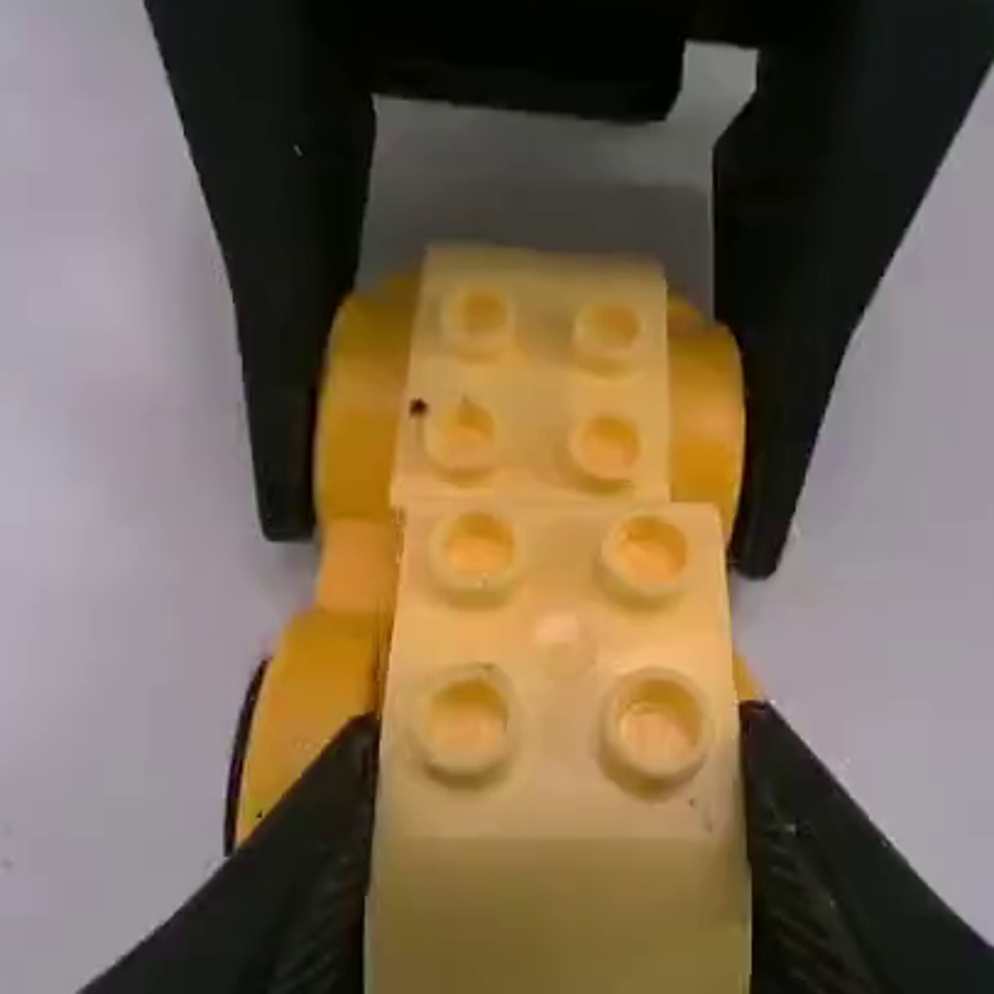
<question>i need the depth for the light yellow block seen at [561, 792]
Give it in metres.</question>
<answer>Looks like 0.083 meters.</answer>
